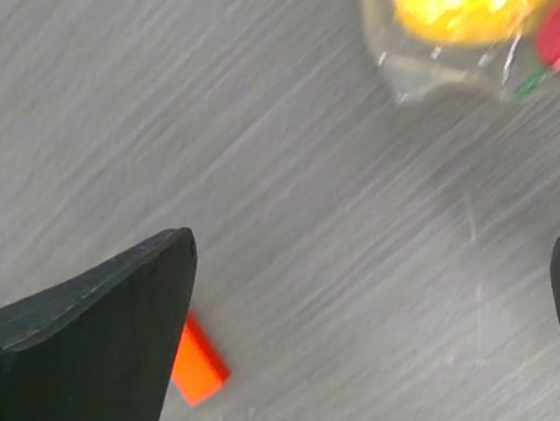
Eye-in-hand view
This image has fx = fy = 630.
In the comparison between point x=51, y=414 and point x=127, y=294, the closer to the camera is point x=51, y=414.
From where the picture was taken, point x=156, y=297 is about 5 inches away.
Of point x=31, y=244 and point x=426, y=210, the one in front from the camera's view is point x=426, y=210.
